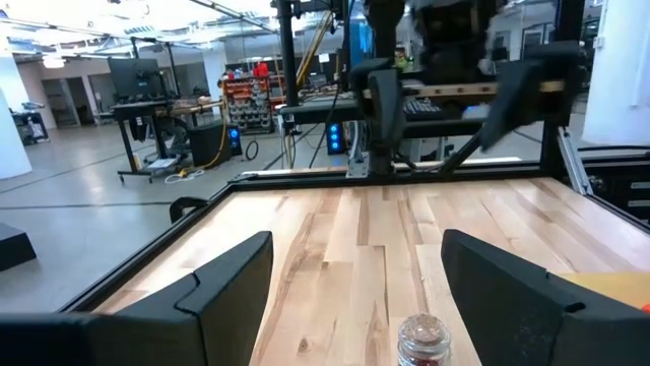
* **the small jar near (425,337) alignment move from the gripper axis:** Right by 6.4 cm, down by 13.9 cm.
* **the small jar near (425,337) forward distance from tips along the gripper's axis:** 10.0 cm.
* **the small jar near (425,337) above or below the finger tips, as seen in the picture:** Below.
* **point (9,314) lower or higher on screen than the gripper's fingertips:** Lower.
